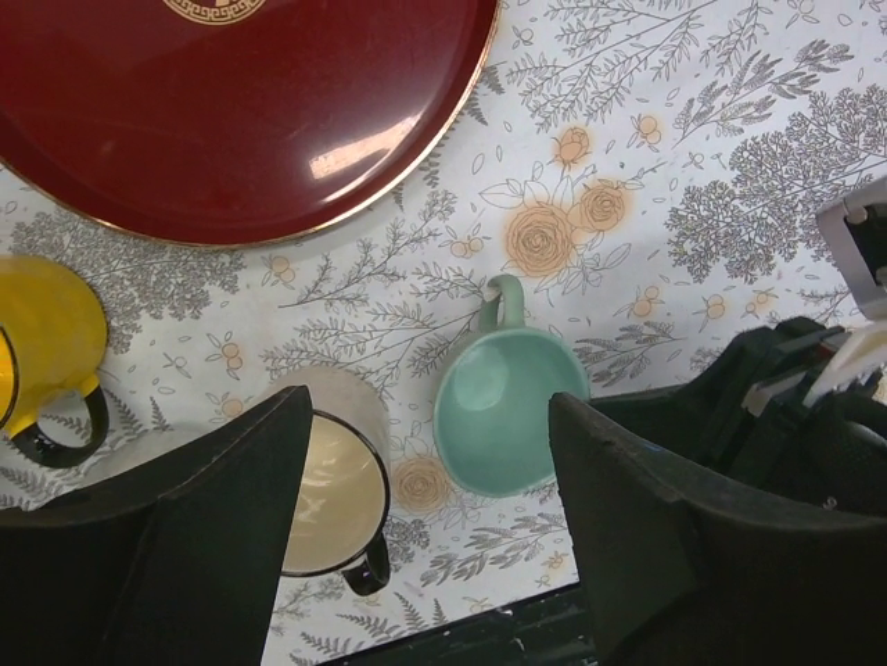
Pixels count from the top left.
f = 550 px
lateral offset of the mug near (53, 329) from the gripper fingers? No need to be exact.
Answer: 187 millimeters left
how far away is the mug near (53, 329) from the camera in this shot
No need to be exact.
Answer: Roughly 267 millimeters
